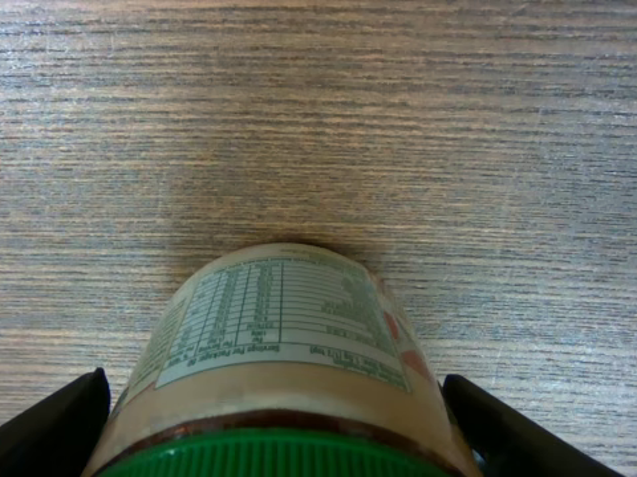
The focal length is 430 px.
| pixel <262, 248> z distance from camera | 10.5 centimeters |
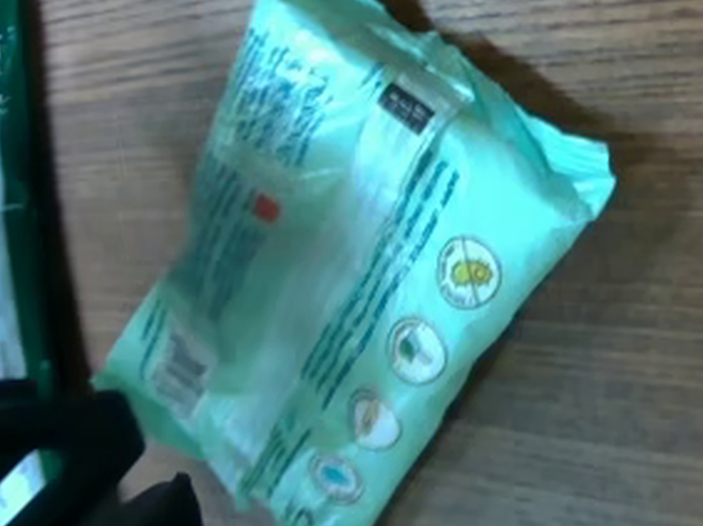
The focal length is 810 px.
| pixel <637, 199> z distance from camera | 14.4 centimeters |
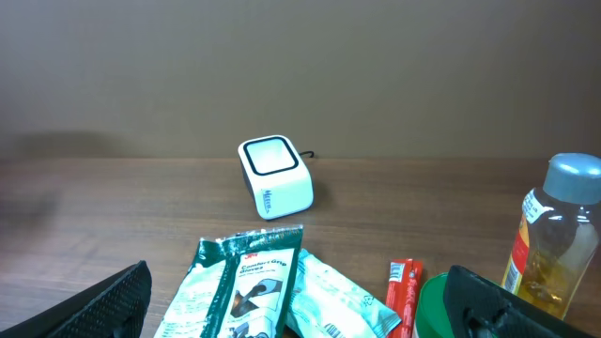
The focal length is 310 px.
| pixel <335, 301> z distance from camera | 27.7 centimeters |
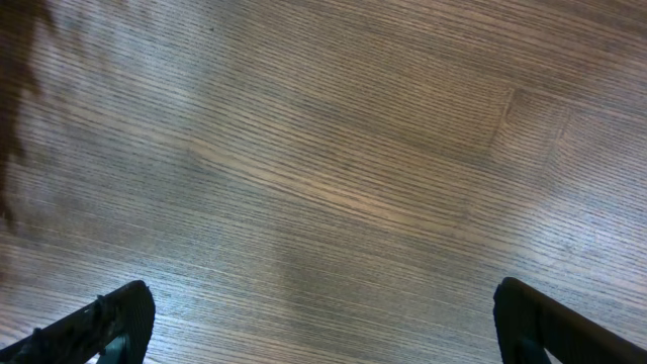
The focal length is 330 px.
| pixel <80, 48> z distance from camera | 17.6 centimeters |
